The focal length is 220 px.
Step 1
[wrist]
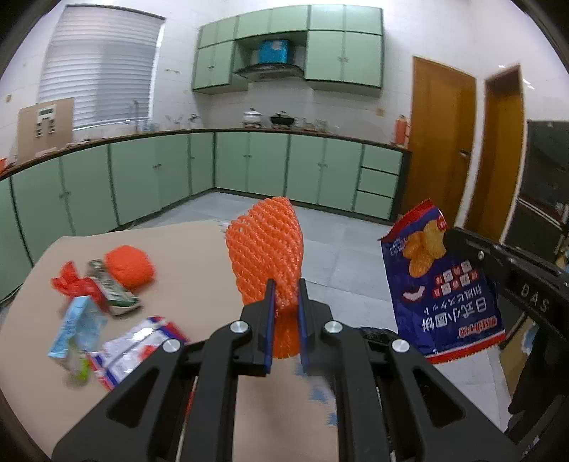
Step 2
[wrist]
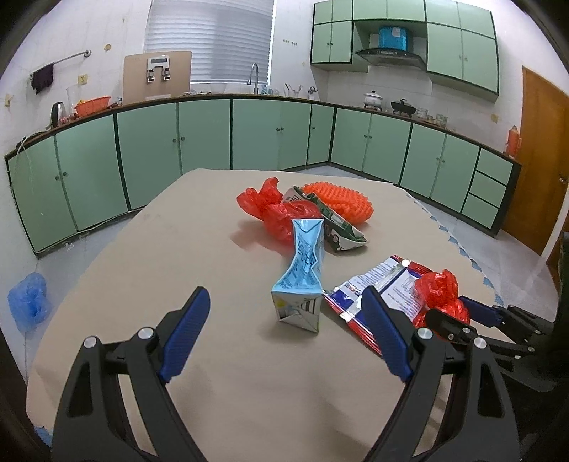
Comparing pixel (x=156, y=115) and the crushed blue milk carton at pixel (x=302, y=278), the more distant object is pixel (x=156, y=115).
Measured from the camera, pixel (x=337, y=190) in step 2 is 1 ft away.
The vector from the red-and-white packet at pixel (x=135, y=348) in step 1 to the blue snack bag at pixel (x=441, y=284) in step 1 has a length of 1 ft.
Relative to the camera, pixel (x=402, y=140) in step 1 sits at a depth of 6 ft.
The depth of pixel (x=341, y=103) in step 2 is 9 ft.
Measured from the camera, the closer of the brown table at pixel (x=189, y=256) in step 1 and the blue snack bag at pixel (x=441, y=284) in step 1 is the blue snack bag.
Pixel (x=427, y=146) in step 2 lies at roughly 5 ft from the camera.
